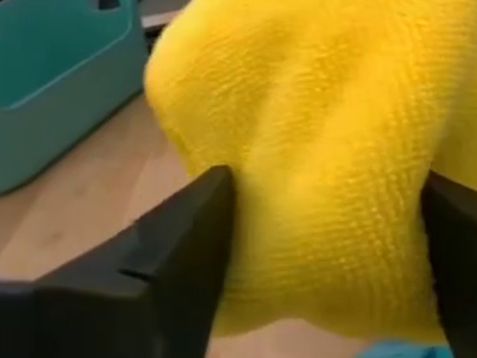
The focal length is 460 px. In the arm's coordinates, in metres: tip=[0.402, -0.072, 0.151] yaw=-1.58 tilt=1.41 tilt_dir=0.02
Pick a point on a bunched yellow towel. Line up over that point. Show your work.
Bunched yellow towel: pixel (351, 99)
Spot straight below the gripper: (320, 195)
Offset right in the picture ≈ 0.010 m
Offset up in the picture ≈ -0.005 m (measured parallel to the ground, though from here the point appears above the landing spot)
Picture right, in the arm's axes = (cos(yaw), sin(yaw)) = (cos(-1.58), sin(-1.58)) = (-0.009, -1.000)
Picture up, in the arm's axes = (-sin(yaw), cos(yaw)) = (1.000, -0.009)
Move = offset right × picture right + offset up × picture up = 0.010 × (-0.009, -1.000) + (-0.005) × (1.000, -0.009) = (-0.005, -0.010) m
Goal = tip + move = (0.402, -0.072) + (-0.005, -0.010) = (0.397, -0.082) m
Length of the move = √((-0.005)² + (-0.010)²) = 0.011 m
Lined up to begin with (within 0.02 m)? 0.011 < 0.02, so yes
